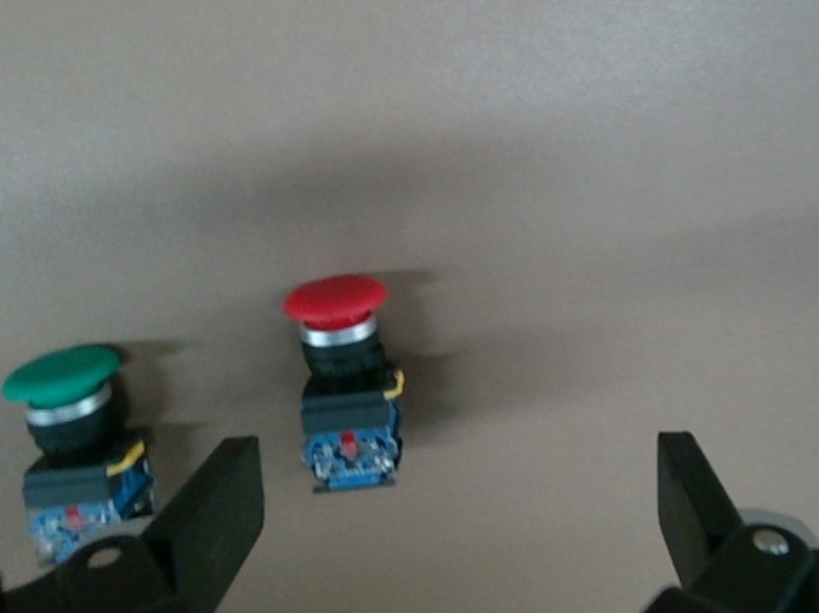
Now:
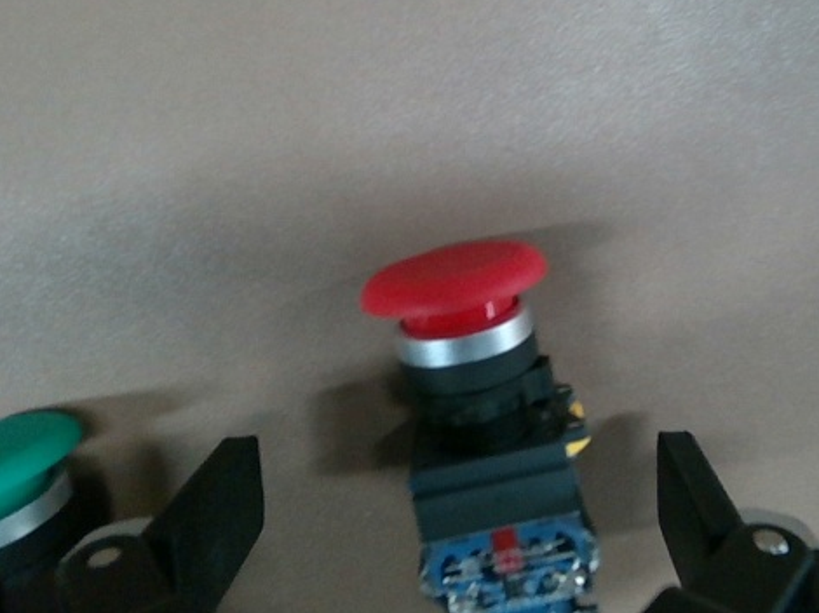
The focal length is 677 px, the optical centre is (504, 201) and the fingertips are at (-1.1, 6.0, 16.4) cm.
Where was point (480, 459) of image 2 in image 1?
[338, 395]
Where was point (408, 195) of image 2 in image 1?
[317, 244]
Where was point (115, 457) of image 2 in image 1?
[137, 375]
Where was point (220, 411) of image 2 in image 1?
[200, 356]
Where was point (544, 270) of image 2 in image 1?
[388, 297]
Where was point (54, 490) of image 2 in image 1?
[103, 391]
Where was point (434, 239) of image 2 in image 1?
[331, 270]
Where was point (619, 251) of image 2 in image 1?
[438, 288]
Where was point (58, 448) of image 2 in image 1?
[108, 368]
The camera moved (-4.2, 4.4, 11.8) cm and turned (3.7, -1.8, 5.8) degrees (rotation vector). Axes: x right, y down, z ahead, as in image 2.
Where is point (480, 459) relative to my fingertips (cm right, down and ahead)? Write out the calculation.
Same point in image 1: (338, 395)
Lens distortion: small
With the camera's turn undone = (338, 395) rotated by (-3.7, 1.8, -5.8) degrees = (380, 457)
Disparity in x = 380 - 480 = -100 px
Pixels from centre = 380 - 504 = -124 px
Depth = (focal length * move right - pixels from centre * move ahead) / disparity = (677 * (-4.2) - (-124) * 11.8) / (-100) = (-2843.4 - (-1463.2)) / (-100) = -1380.2 / (-100) = 13.8 cm
Right of the camera = (x - centre x) * depth / focal length = (480 - 504) * 13.8 / 677 = -0.5 cm
Down from the camera = (y - centre y) * depth / focal length = (459 - 201) * 13.8 / 677 = 5.3 cm
From the fingertips = (right, down, depth) - fingertips = (-0.5, 5.3, 13.8) - (-1.1, 6.0, 16.4) = (0.6, -0.7, -2.6) cm
Would closing now pinch that exact spot? yes
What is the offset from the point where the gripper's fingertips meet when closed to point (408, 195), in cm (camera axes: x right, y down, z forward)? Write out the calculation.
Same point in image 1: (317, 244)
Lens distortion: small
With the camera's turn undone = (317, 244) rotated by (-3.7, 1.8, -5.8) degrees = (346, 305)
Disparity in y = 305 - 195 = 110 px
Pixels from centre = 305 - 201 = 104 px
Depth = (focal length * move down - pixels from centre * move ahead) / disparity = (677 * 4.4 - 104 * 11.8) / 110 = (2978.8 - 1227.2) / 110 = 1751.6 / 110 = 15.9 cm
Right of the camera = (x - centre x) * depth / focal length = (408 - 504) * 15.9 / 677 = -2.3 cm
Down from the camera = (y - centre y) * depth / focal length = (195 - 201) * 15.9 / 677 = -0.1 cm
From the fingertips = (right, down, depth) - fingertips = (-2.3, -0.1, 15.9) - (-1.1, 6.0, 16.4) = (-1.2, -6.1, -0.5) cm
Would closing now pinch that exact spot? no
